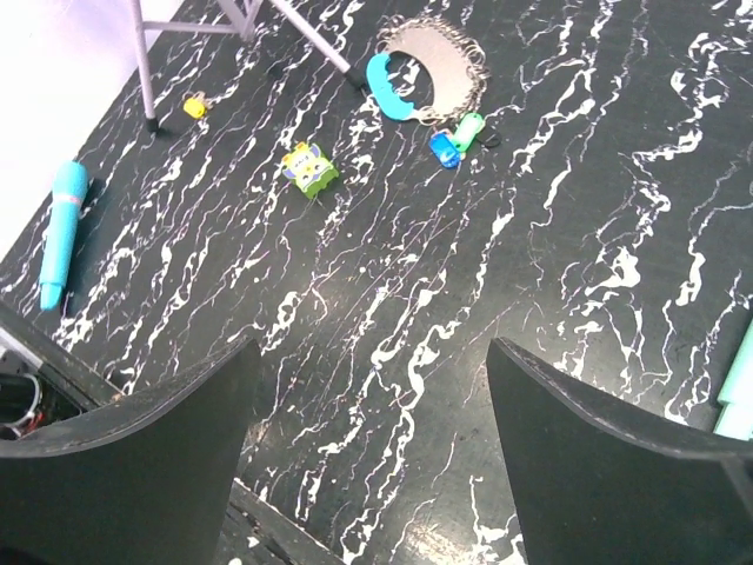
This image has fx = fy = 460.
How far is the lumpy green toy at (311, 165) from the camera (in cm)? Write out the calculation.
Physical span ~ 4.8 cm
Edge pixels: (294, 181), (323, 155)
Span in the image = sqrt((323 - 294)**2 + (181 - 155)**2) = 39 px
Depth = focal length * physical span / span in the image = 460 * 4.8 / 39 = 56.6 cm
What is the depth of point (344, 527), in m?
0.423
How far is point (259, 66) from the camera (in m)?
0.701
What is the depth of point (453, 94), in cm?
55.7
